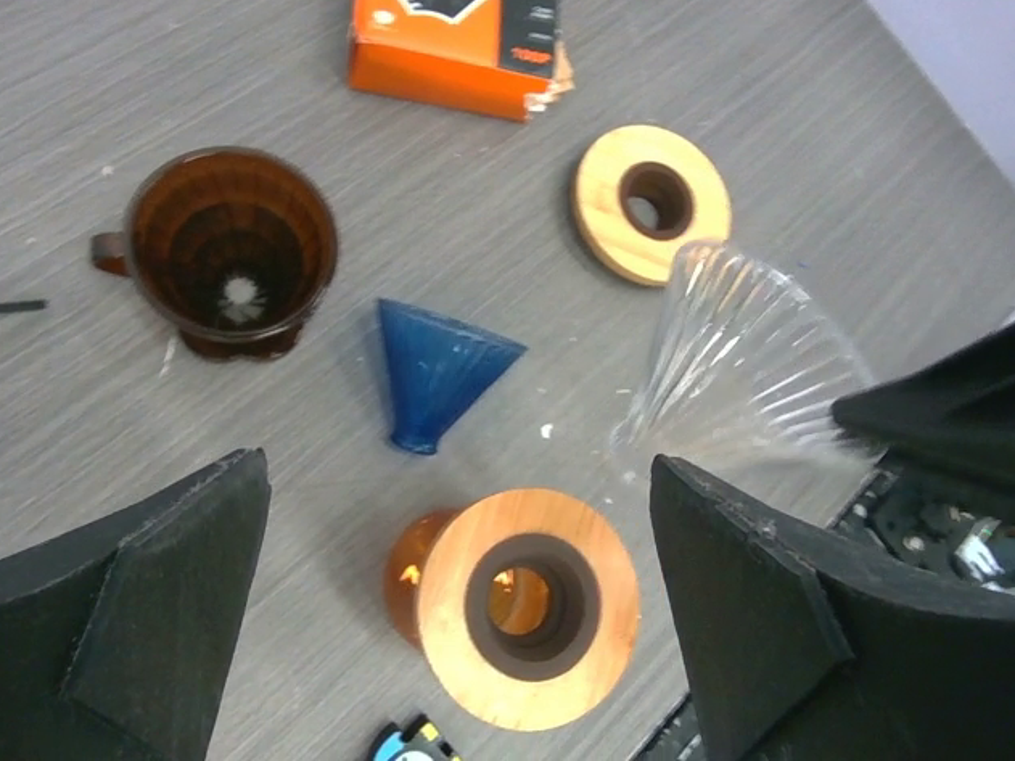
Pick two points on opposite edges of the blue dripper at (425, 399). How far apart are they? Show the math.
True size ≈ 8.3 cm
Opposite edges: (408, 449), (454, 318)
Size in the image = sqrt((454 - 408)^2 + (449 - 318)^2) = 139 px
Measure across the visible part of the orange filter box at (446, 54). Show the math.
True size ≈ 14.1 cm
Opposite edges: (351, 54), (563, 54)
Size in the image = 563 - 351 = 212 px
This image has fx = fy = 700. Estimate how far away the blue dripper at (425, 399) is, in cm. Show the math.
Distance from the camera = focal length * true size / size in the image = 700 * 8.3 / 139 = 41.8 cm
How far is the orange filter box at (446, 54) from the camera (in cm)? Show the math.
Distance from the camera = focal length * true size / size in the image = 700 * 14.1 / 212 = 46.6 cm
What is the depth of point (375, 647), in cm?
41.0
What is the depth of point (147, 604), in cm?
9.4
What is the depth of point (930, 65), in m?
0.649
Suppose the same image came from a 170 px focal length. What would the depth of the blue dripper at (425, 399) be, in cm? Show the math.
Distance from the camera = focal length * true size / size in the image = 170 * 8.3 / 139 = 10.2 cm
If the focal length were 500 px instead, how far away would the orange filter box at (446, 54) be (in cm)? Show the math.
Distance from the camera = focal length * true size / size in the image = 500 * 14.1 / 212 = 33.3 cm
